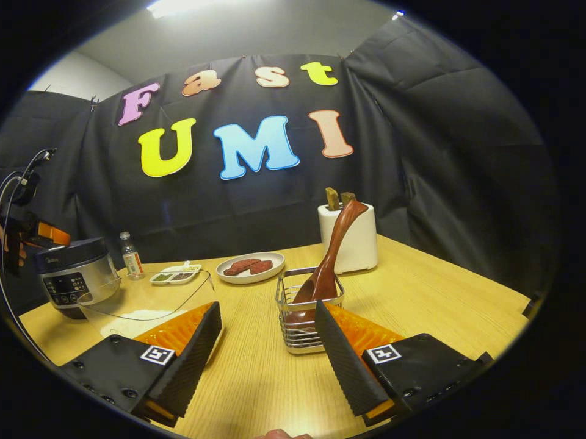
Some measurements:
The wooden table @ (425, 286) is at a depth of 0.280 meters.
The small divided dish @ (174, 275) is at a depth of 0.497 meters.
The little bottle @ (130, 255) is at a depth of 0.479 meters.
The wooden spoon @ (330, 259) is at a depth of 0.235 meters.
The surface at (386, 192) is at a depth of 0.807 meters.
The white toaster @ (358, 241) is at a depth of 0.392 meters.
